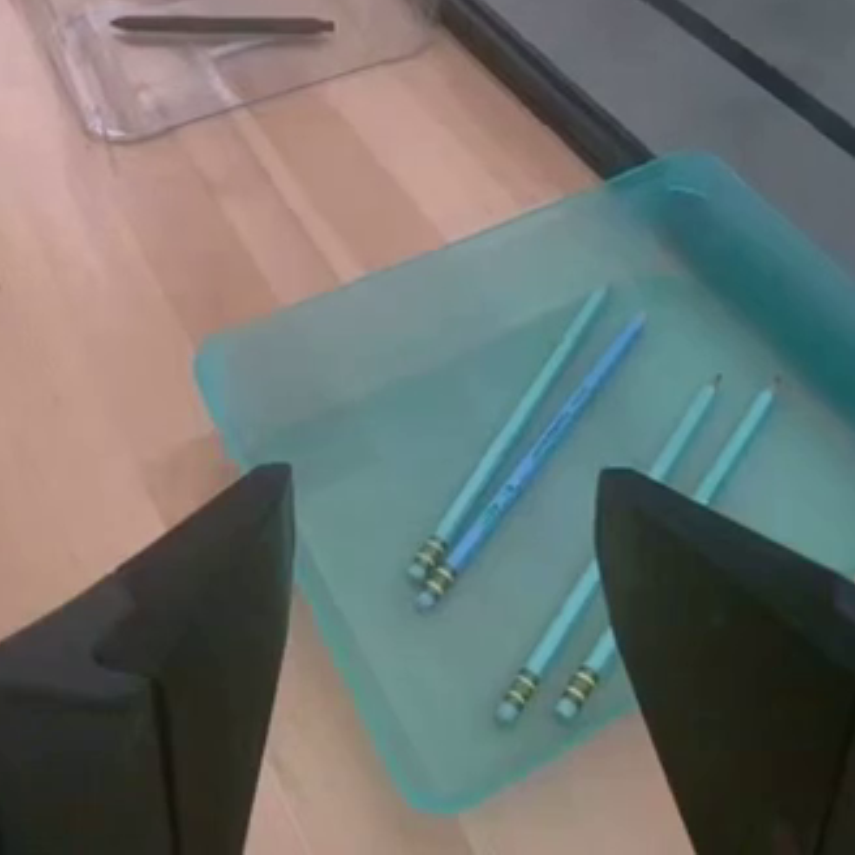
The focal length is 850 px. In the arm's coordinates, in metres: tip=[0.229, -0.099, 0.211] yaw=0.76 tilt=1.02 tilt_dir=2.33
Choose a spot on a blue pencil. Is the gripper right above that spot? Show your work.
Blue pencil: pixel (525, 473)
Going straight down, the gripper lands at: (392, 842)
Offset right in the image ~ 0.059 m
Offset up in the image ~ 0.137 m
Image right, in the arm's axes = (cos(yaw), sin(yaw)) = (cos(0.76), sin(0.76)) = (0.725, 0.689)
Image up, in the arm's axes = (-sin(yaw), cos(yaw)) = (-0.689, 0.725)
Move = offset right * image right + offset up * image up = 0.059 * (0.725, 0.689) + 0.137 * (-0.689, 0.725) = (-0.052, 0.140) m
Target = tip + move = (0.229, -0.099) + (-0.052, 0.140) = (0.177, 0.041) m
Length of the move = sqrt((-0.052)**2 + 0.140**2) = 0.149 m
Lined up (within 0.02 m)? 0.149 >= 0.02, so no
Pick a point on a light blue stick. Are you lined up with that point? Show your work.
Light blue stick: pixel (434, 551)
Going straight down, the gripper lands at: (392, 842)
Offset right in the image ~ 0.019 m
Offset up in the image ~ 0.102 m
Image right, in the arm's axes = (cos(yaw), sin(yaw)) = (cos(0.76), sin(0.76)) = (0.725, 0.689)
Image up, in the arm's axes = (-sin(yaw), cos(yaw)) = (-0.689, 0.725)
Move = offset right * image right + offset up * image up = 0.019 * (0.725, 0.689) + 0.102 * (-0.689, 0.725) = (-0.057, 0.087) m
Target = tip + move = (0.229, -0.099) + (-0.057, 0.087) = (0.172, -0.012) m
Length of the move = sqrt((-0.057)**2 + 0.087**2) = 0.104 m
Lined up (within 0.02 m)? 0.104 >= 0.02, so no
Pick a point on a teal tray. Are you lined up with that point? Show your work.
Teal tray: pixel (363, 387)
Going straight down, the gripper lands at: (392, 842)
Offset right in the image ~ -0.008 m
Offset up in the image ~ 0.183 m
Image right, in the arm's axes = (cos(yaw), sin(yaw)) = (cos(0.76), sin(0.76)) = (0.725, 0.689)
Image up, in the arm's axes = (-sin(yaw), cos(yaw)) = (-0.689, 0.725)
Move = offset right * image right + offset up * image up = -0.008 * (0.725, 0.689) + 0.183 * (-0.689, 0.725) = (-0.132, 0.127) m
Target = tip + move = (0.229, -0.099) + (-0.132, 0.127) = (0.097, 0.028) m
Length of the move = sqrt((-0.132)**2 + 0.127**2) = 0.183 m
Lined up (within 0.02 m)? 0.183 >= 0.02, so no
